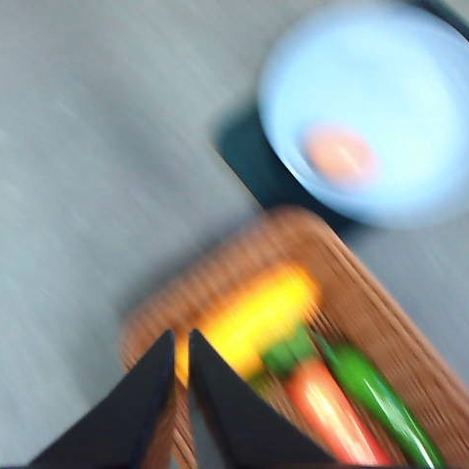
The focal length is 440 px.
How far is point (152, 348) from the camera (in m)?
0.113
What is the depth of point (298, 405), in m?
0.344
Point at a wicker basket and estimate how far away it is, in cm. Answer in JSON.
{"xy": [361, 313], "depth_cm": 35.3}
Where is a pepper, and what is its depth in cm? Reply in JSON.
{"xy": [362, 381], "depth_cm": 33.9}
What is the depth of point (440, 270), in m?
0.397
